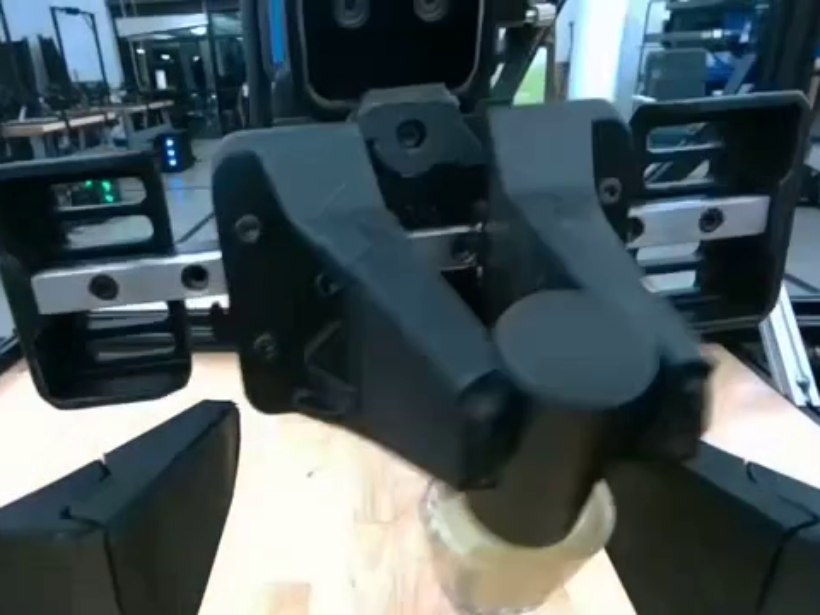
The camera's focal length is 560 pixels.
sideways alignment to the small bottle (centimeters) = 1 right
